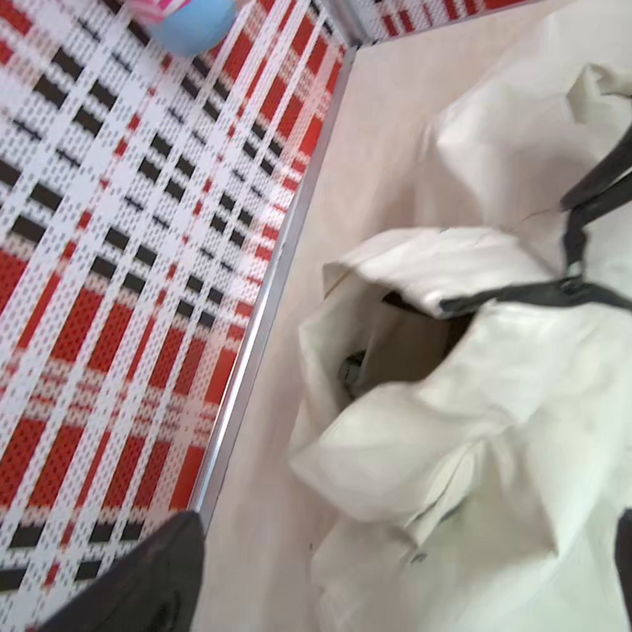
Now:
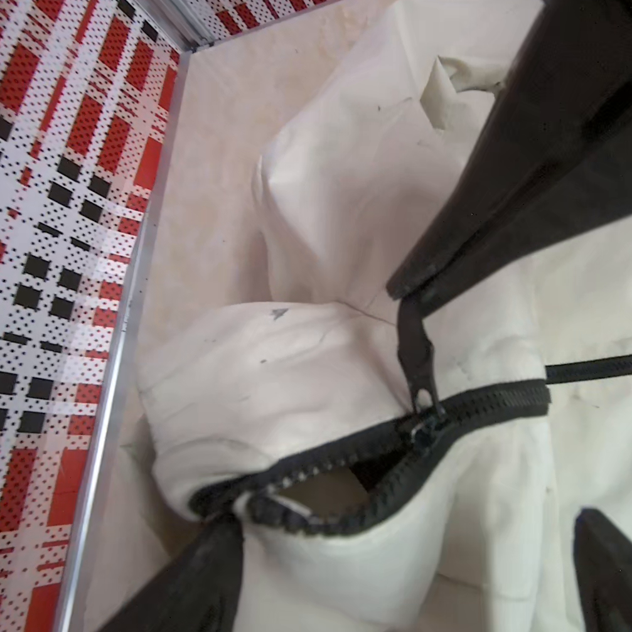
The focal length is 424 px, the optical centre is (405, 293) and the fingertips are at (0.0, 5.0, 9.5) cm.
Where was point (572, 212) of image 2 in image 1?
out of view
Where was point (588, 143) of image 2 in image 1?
out of view
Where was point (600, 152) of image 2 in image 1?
out of view
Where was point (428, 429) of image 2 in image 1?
[572, 287]
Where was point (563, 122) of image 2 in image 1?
out of view
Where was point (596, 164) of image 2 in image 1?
out of view
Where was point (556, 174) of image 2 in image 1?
out of view
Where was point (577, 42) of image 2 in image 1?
out of view
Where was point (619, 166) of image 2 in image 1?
out of view
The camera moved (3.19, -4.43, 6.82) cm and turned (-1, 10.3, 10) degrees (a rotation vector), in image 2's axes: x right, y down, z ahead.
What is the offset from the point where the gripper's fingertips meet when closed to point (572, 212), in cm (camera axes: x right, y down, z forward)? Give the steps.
Match in image 1: out of view, so can't triangulate
Depth ≈ 9.3 cm
Right of the camera = (x - centre x) * depth / focal length = (572 - 405) * 9.3 / 424 = 3.7 cm
Down from the camera = (y - centre y) * depth / focal length = (212 - 293) * 9.3 / 424 = -1.8 cm
Offset = (right, down, depth) - fingertips = (3.7, -1.8, 9.3) - (0.0, 5.0, 9.5) = (3.7, -6.8, -0.2) cm
Between the fingers? no
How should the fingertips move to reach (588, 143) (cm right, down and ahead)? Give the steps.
Match in image 1: out of view, so can't triangulate
Depth ≈ 8.7 cm
Right of the camera ≈ 3.7 cm
Down from the camera ≈ -2.9 cm
Offset = (right, down, depth) - fingertips = (3.7, -2.9, 8.7) - (0.0, 5.0, 9.5) = (3.7, -7.9, -0.8) cm
Between the fingers? no
